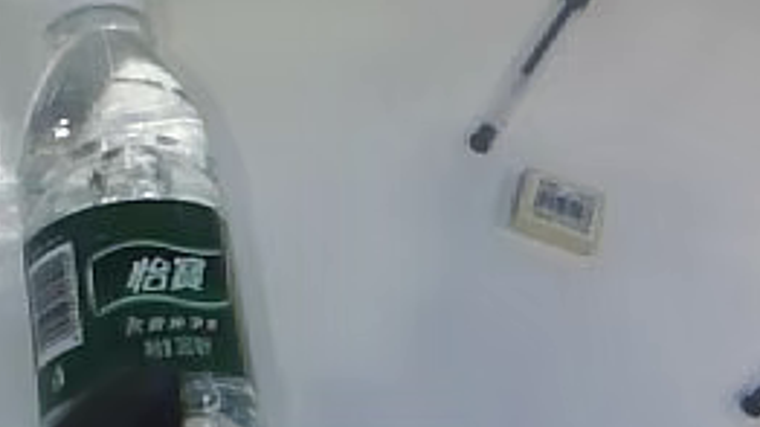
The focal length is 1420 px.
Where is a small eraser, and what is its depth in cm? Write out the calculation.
Position in the image: (558, 213)
Opposite edges: (514, 197), (602, 227)
Size in pixels = √((602 − 514)² + (227 − 197)²) = 93 px
Real size ≈ 3.4 cm
Depth = focal length × real size ÷ size in pixels = 1420 × 3.4 ÷ 93 = 51.9 cm
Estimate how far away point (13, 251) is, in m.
0.454
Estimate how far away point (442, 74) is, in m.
0.541
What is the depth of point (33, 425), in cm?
42.9
